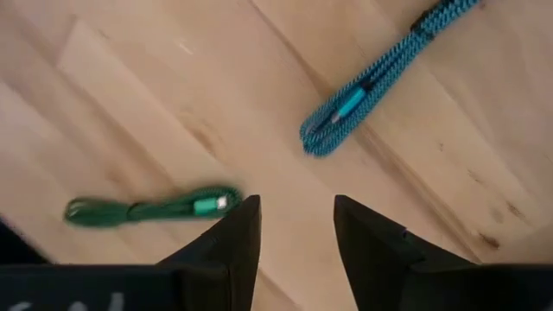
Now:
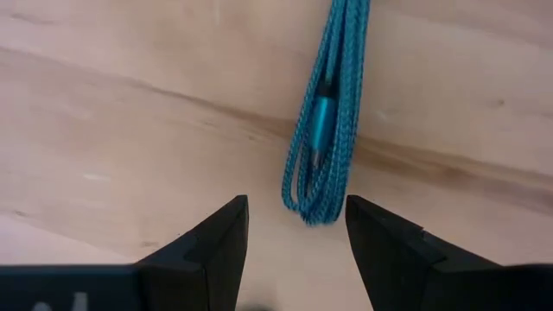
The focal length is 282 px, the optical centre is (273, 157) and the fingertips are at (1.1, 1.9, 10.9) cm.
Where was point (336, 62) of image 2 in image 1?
[382, 73]
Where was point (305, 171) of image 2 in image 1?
[325, 120]
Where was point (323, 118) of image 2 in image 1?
[355, 98]
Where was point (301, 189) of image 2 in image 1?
[314, 129]
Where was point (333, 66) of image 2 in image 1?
[379, 74]
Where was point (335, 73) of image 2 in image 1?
[377, 78]
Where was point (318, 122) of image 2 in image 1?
[350, 99]
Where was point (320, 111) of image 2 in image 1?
[355, 94]
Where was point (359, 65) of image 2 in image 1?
[391, 83]
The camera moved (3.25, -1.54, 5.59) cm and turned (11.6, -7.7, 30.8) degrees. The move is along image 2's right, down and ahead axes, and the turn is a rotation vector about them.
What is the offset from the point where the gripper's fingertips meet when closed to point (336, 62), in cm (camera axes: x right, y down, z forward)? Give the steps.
Match in image 1: (382, 73)
Lens distortion: small
Corrected for the turn = (382, 73) rotated by (-11.6, 7.7, -30.8) degrees = (374, 75)
Parallax in x = 374 - 336 = 38 px
Pixels from centre = 374 - 273 = 101 px
Depth = (focal length * move right - pixels from centre * move ahead) / parallax = (282 * 3.25 - 101 * 5.59) / 38 = (916.5 - 564.59) / 38 = 351.91 / 38 = 9.3 cm
Right of the camera = (x - centre x) * depth / focal length = (336 - 273) * 9.3 / 282 = 2.1 cm
Down from the camera = (y - centre y) * depth / focal length = (62 - 157) * 9.3 / 282 = -3.1 cm
From the fingertips = (right, down, depth) - fingertips = (2.1, -3.1, 9.3) - (1.1, 1.9, 10.9) = (1.0, -5.0, -1.6) cm
Between the fingers? no
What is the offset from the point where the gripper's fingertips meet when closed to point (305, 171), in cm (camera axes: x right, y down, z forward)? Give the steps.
Match in image 1: (325, 120)
Lens distortion: small
Corrected for the turn = (325, 120) rotated by (-11.6, 7.7, -30.8) degrees = (351, 143)
Parallax in x = 351 - 305 = 46 px
Pixels from centre = 351 - 273 = 78 px
Depth = (focal length * move right - pixels from centre * move ahead) / parallax = (282 * 3.25 - 78 * 5.59) / 46 = (916.5 - 436.02) / 46 = 480.48 / 46 = 10.4 cm
Right of the camera = (x - centre x) * depth / focal length = (305 - 273) * 10.4 / 282 = 1.2 cm
Down from the camera = (y - centre y) * depth / focal length = (171 - 157) * 10.4 / 282 = 0.5 cm
From the fingertips = (right, down, depth) - fingertips = (1.2, 0.5, 10.4) - (1.1, 1.9, 10.9) = (0.1, -1.4, -0.5) cm
Between the fingers? maybe
